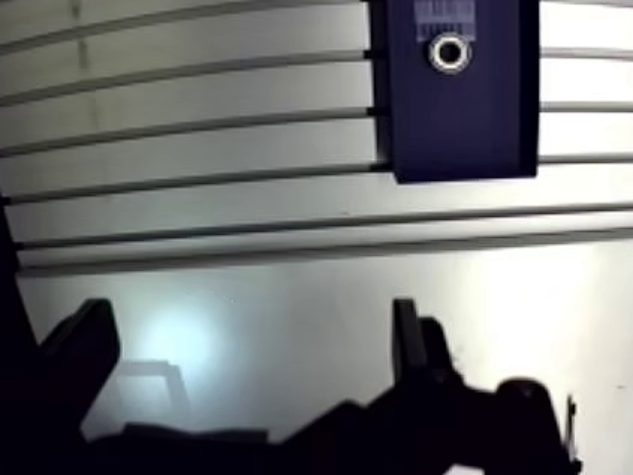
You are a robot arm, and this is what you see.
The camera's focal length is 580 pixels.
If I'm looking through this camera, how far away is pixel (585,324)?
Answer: 55.2 centimetres
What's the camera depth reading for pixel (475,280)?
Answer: 53.4 centimetres
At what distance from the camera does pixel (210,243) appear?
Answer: 53.5 centimetres
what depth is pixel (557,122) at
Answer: 47.9 centimetres
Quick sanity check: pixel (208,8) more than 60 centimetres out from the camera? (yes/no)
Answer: No
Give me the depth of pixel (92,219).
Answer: 52.9 centimetres
